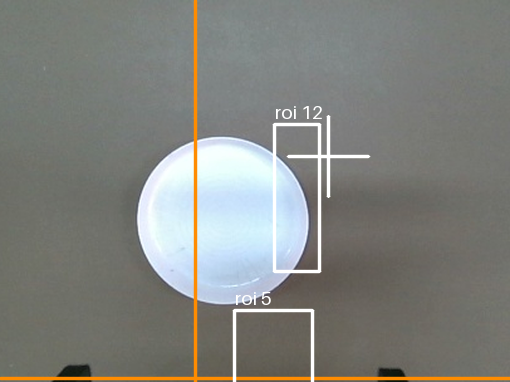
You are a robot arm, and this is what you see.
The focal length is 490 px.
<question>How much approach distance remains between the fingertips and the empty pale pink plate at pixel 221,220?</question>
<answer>About 38.1 cm.</answer>
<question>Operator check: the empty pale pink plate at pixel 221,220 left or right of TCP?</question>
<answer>Left.</answer>
